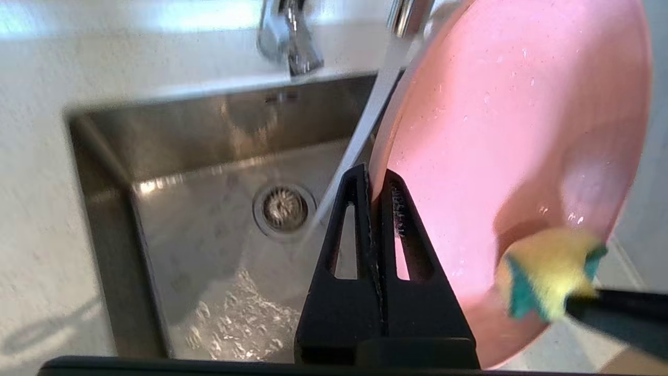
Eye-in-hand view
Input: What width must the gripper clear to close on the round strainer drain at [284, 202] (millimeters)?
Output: 103 millimeters
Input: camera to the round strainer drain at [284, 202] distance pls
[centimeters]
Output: 63.6 centimeters
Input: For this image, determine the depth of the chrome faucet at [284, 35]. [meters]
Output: 0.406 meters
